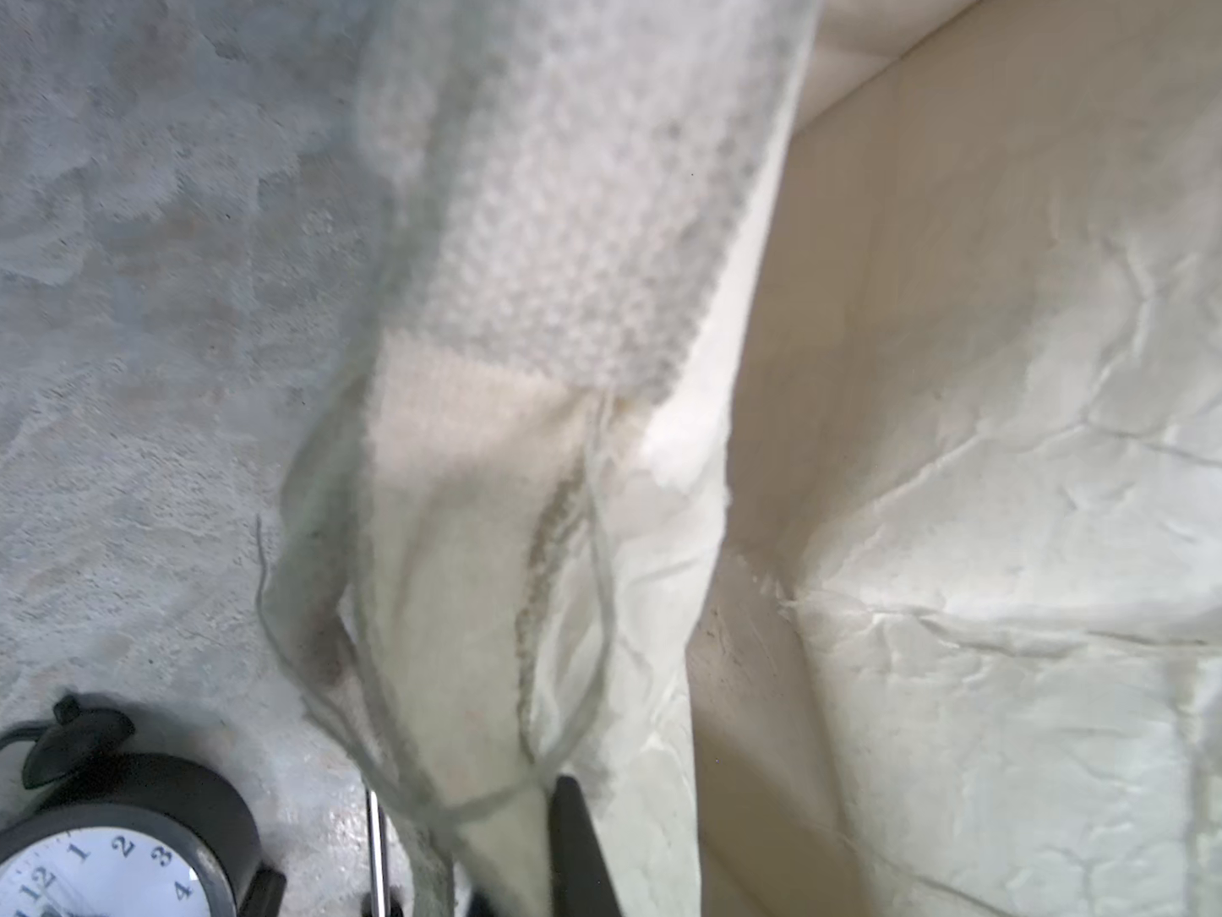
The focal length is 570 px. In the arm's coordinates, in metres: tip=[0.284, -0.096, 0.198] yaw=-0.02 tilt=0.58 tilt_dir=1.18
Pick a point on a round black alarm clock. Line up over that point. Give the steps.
Round black alarm clock: pixel (127, 877)
Going straight down, the gripper lands at: (439, 614)
Gap right in the image ~ -0.120 m
Gap up in the image ~ -0.083 m
Image right, in the arm's axes = (cos(yaw), sin(yaw)) = (cos(-0.02), sin(-0.02)) = (1.000, -0.020)
Image up, in the arm's axes = (-sin(yaw), cos(yaw)) = (0.020, 1.000)
Move = gap right * image right + gap up * image up = -0.120 * (1.000, -0.020) + (-0.083) * (0.020, 1.000) = (-0.122, -0.081) m
Goal = tip + move = (0.284, -0.096) + (-0.122, -0.081) = (0.162, -0.177) m
Length of the move = sqrt((-0.122)**2 + (-0.081)**2) = 0.146 m
Lined up before the move (within 0.02 m)? 0.146 >= 0.02, so no
